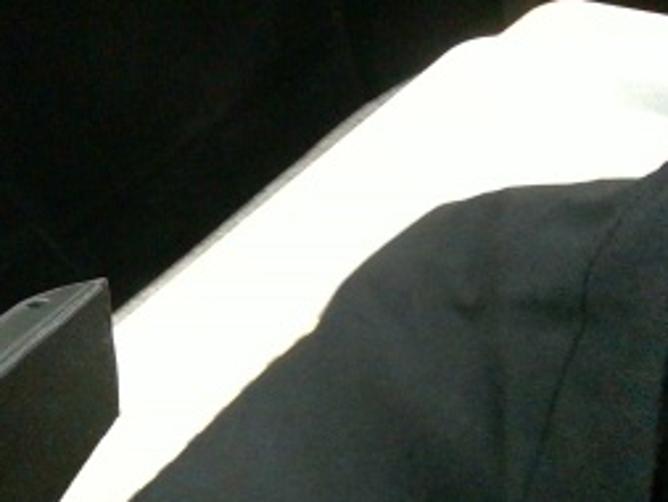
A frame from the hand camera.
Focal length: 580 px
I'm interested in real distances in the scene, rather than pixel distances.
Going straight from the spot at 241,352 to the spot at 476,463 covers 11.0cm.
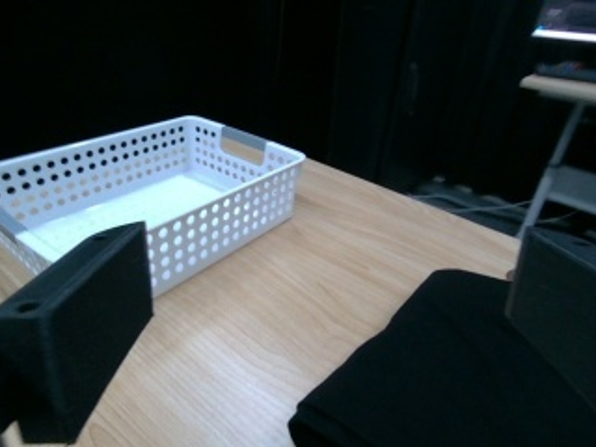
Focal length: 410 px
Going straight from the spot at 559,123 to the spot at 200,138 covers 187.6cm.
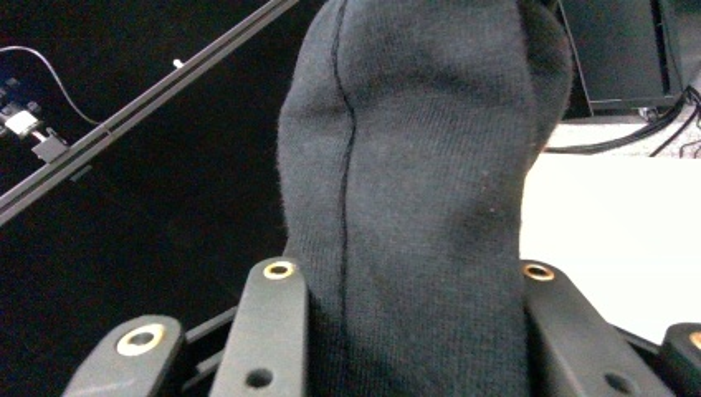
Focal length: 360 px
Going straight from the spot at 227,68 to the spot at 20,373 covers 78.5cm.
